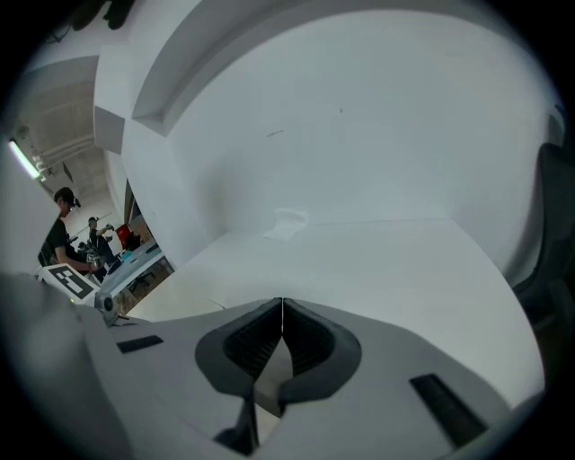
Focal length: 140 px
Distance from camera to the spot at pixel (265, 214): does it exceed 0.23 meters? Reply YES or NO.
YES.
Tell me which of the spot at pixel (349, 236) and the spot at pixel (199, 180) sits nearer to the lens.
The spot at pixel (349, 236) is in front.
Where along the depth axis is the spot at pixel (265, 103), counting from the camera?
It's about 0.280 meters away.
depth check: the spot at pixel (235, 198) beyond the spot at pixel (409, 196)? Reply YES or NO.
YES.
